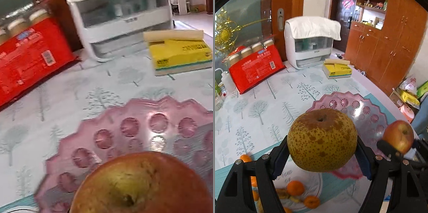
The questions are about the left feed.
(1) What's the depth of pixel (58, 132) in this frame, in meters? Leave out the unit.
Solution: 0.445
(2) Give me the depth of pixel (167, 129). Use meters. Leave out the unit.
Solution: 0.317
(3) Depth reading at pixel (84, 157), in meters? Leave out the unit.
Solution: 0.316
(4) How much distance separates the camera from pixel (207, 2), in meters? Leave out the unit.
Solution: 2.799
(5) Which lies at the greater depth: pixel (175, 90) or pixel (85, 89)?
Solution: pixel (85, 89)
(6) Can you measure pixel (58, 132) to pixel (45, 117), in meters? Leave out the unit.
Solution: 0.077
(7) Distance of pixel (45, 117) from the lens, in meters? Leave out the unit.
Solution: 0.502
(8) Give me the direct distance from pixel (175, 90) to pixel (84, 157). Use meters. Leave out the unit.
Solution: 0.239
